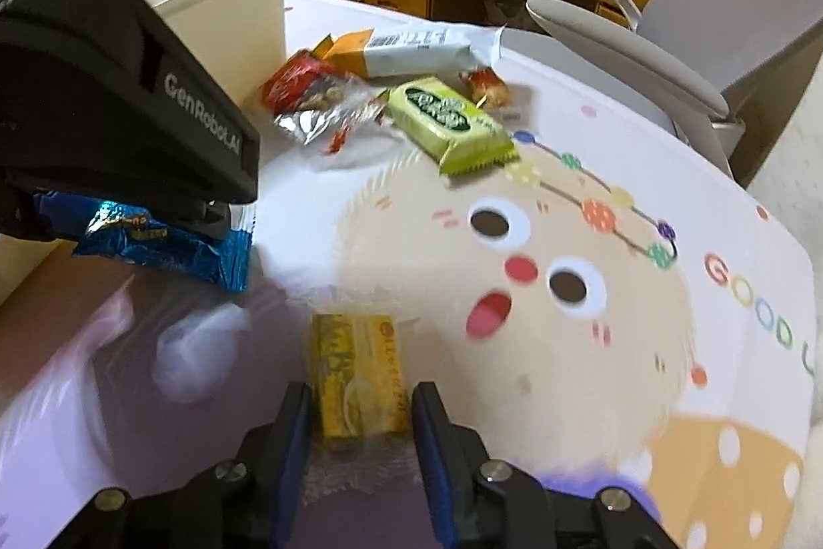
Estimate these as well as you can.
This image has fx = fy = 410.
Operator: Locate a flat yellow wrapped bar and estimate the distance from the camera (millimetres). Answer "n/a" if you can't see it.
Robot: (357, 375), 128 mm
Operator: Give the depth of the blue packet relative to the camera. Answer "n/a" if you can't see it.
Robot: 142 mm
